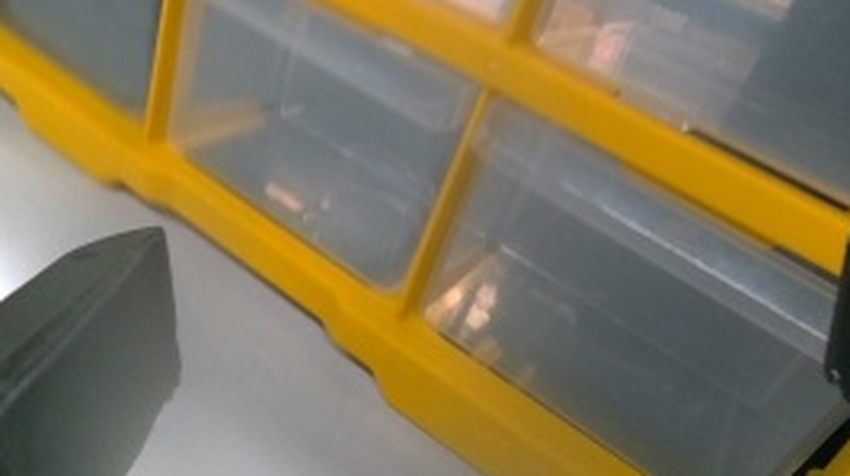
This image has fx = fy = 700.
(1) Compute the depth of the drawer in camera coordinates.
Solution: It's about 187 millimetres away.
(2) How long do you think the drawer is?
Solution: 110 millimetres.
